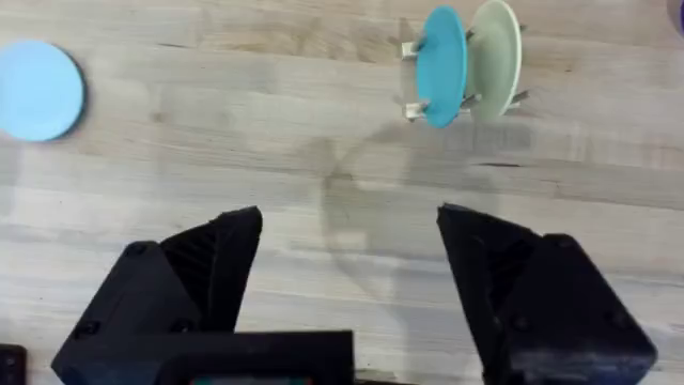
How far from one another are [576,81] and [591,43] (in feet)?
0.151

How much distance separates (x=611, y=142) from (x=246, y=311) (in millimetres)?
477

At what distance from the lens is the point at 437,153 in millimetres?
458

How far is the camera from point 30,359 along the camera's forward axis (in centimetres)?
48.2

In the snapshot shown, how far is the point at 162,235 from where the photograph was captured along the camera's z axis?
470mm

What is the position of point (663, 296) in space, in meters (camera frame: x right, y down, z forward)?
(0.379, 0.132, 0.467)

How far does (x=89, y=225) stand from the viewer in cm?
46.9

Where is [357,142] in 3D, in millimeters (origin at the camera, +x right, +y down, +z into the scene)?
(13, -52, 458)

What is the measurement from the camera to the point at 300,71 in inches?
17.82

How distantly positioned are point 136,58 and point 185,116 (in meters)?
0.087

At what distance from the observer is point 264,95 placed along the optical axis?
1.494 feet

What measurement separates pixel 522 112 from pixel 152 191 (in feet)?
1.459

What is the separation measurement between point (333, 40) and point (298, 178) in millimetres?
164

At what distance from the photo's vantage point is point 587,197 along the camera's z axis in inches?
18.11

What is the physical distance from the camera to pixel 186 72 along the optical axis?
454mm

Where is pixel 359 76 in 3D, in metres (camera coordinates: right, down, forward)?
(0.015, -0.128, 0.452)

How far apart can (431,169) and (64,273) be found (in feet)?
1.508

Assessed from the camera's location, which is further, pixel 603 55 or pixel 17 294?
pixel 17 294

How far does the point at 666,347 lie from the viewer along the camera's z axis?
0.472 m
